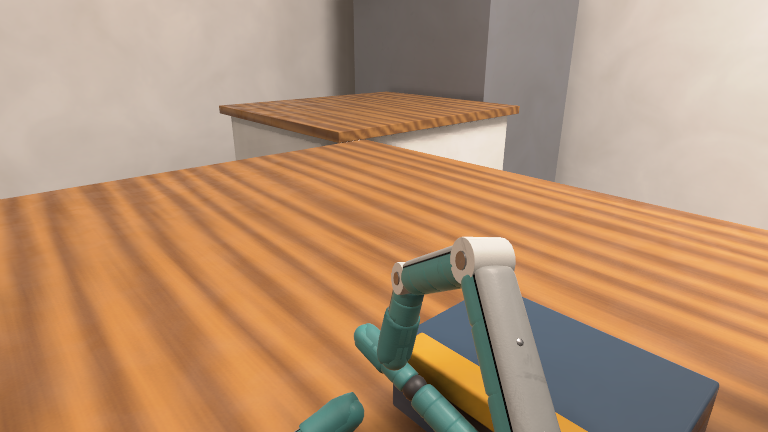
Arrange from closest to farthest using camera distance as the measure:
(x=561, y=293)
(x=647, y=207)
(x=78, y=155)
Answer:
(x=561, y=293) < (x=647, y=207) < (x=78, y=155)

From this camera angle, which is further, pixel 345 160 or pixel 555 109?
pixel 555 109

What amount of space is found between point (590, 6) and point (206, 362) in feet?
8.361

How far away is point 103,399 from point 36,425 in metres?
0.039

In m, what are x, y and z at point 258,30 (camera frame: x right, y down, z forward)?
(-0.664, -0.982, 2.436)

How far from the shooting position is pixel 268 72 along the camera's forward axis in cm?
253.4

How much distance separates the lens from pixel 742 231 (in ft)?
2.047

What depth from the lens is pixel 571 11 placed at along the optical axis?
85.47 inches

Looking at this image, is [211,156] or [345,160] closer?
[345,160]

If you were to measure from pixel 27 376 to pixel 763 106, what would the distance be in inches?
97.11

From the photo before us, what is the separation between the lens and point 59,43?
1.893 metres

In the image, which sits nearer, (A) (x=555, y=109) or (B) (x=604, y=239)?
(B) (x=604, y=239)

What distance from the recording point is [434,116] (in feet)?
4.881

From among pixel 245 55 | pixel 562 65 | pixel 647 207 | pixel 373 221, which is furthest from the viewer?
pixel 245 55

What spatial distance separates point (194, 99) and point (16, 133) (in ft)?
2.431

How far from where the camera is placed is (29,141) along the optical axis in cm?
191.1

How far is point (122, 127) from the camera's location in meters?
2.127

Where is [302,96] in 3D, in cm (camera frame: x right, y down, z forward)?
(-48.1, -70.5, 271.5)

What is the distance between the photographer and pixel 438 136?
1535 millimetres

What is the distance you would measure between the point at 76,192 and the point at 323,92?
2.150 m

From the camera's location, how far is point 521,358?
4.67 inches

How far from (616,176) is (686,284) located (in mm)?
2133

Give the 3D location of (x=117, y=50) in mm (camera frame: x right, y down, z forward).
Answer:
(-1179, -732, 2035)
